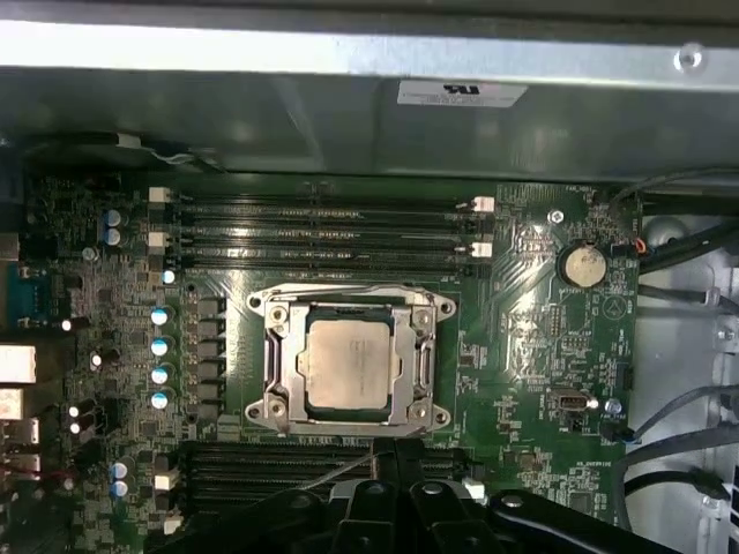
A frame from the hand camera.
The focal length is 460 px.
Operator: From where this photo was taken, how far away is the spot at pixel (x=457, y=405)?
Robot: ~234 mm
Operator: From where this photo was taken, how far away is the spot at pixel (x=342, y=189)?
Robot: ~225 mm
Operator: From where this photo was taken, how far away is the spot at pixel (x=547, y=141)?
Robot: ~154 mm
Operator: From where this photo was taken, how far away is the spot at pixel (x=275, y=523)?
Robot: ~100 mm
